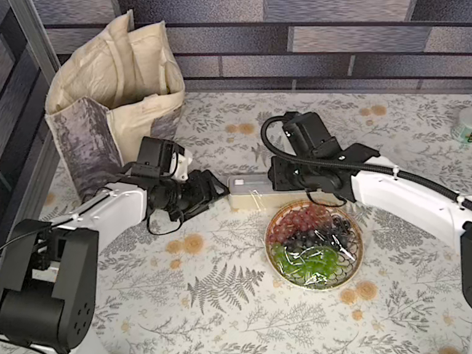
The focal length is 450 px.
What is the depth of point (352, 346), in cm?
82.4
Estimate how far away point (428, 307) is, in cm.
87.1
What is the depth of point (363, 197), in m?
0.64
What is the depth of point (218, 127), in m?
1.17
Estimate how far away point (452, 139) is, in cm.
113.6
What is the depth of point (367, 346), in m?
0.82
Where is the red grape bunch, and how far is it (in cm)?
(295, 220), 93.1 cm
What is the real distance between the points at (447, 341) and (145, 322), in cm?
56.8
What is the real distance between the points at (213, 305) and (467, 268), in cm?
52.0
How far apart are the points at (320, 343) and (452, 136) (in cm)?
62.1
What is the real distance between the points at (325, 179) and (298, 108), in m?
0.56
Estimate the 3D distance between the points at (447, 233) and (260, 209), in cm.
47.6
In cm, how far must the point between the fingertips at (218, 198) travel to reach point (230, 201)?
6.2
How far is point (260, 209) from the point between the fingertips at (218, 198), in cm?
9.4
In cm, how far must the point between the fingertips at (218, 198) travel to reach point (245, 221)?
9.6
